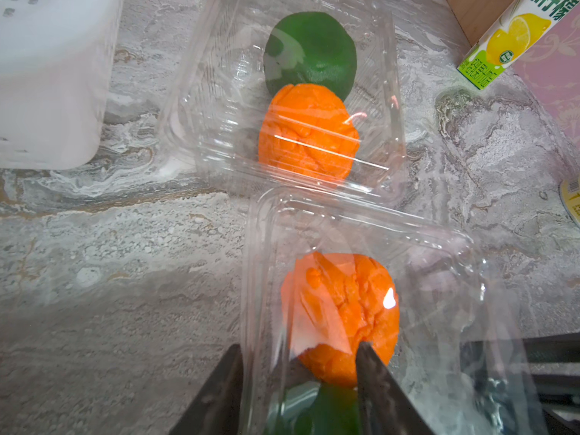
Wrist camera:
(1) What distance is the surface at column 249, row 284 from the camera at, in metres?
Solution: 0.160 metres
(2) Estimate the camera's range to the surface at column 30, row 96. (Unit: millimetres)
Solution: 89 millimetres
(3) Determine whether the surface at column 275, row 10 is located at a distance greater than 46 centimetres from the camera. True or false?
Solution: False
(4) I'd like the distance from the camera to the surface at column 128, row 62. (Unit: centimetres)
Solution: 19.4 centimetres
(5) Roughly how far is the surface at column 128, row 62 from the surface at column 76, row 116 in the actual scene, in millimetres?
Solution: 108 millimetres
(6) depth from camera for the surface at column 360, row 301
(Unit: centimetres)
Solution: 11.9 centimetres
